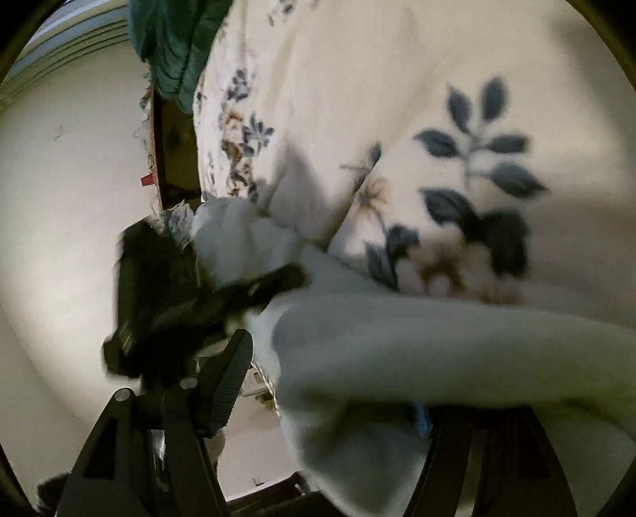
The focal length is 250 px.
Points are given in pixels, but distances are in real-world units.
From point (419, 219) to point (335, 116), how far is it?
9.3 cm

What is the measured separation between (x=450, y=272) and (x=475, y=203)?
34 millimetres

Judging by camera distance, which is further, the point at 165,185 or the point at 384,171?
the point at 165,185

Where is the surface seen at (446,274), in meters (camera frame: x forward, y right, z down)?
(0.100, 0.059, 0.001)

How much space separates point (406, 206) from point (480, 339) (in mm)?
70

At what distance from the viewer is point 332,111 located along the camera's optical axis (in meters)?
0.14

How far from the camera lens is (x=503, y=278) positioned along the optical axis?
76 millimetres

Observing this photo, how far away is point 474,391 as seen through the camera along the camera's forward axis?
65 millimetres

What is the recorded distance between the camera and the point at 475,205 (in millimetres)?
80

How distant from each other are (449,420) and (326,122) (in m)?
0.18

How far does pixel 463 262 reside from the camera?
0.09 meters

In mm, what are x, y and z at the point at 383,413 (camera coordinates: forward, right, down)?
(96, 31, 65)

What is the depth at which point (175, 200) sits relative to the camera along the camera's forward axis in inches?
62.88

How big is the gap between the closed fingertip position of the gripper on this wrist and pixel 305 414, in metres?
0.04

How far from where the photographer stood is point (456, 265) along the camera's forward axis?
0.10 metres

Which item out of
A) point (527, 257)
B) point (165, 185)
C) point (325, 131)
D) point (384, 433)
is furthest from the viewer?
point (165, 185)

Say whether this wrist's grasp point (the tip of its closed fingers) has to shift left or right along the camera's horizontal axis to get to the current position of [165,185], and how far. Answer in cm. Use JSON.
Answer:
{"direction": "left", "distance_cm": 110.6}

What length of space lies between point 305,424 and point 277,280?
94mm

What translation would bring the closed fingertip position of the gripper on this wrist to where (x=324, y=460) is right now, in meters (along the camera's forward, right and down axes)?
(-0.041, 0.003, 0.050)

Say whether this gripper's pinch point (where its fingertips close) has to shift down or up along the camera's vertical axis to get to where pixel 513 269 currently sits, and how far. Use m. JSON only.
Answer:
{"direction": "up", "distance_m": 0.037}

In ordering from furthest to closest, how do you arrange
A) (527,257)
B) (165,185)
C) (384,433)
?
(165,185), (384,433), (527,257)

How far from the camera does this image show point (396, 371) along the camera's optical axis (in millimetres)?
78

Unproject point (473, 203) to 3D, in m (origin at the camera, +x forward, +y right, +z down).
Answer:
(0.080, 0.062, -0.027)

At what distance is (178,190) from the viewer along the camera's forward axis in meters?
1.57

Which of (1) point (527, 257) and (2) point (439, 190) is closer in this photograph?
(1) point (527, 257)
